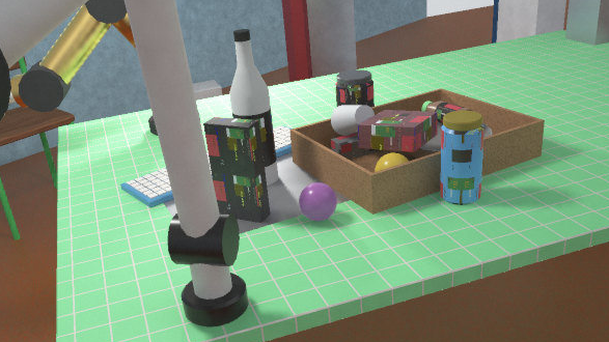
Question: Does the jar at column 462, row 157 or the spot at column 157, row 316 sit farther from the camera? Format: JSON
Answer: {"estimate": "jar at column 462, row 157"}

Question: Does the spot at column 491, row 123 or the box at column 238, row 167 sit farther from the camera? Format: JSON
Answer: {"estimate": "spot at column 491, row 123"}

Question: Does the spot at column 315, row 137 or the spot at column 395, row 167 sit farther from the camera? Format: JSON
Answer: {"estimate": "spot at column 315, row 137"}

Question: Does the bottle at column 253, row 101 or the spot at column 204, row 320 sit farther from the camera? Format: JSON
Answer: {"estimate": "bottle at column 253, row 101"}

Question: the depth at the ball at column 317, row 201? Use centimeters. Format: JSON
Answer: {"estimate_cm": 104}

Question: Tell me if the spot at column 347, row 103 is nearer to the camera than 90 cm. Format: JSON
Answer: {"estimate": false}

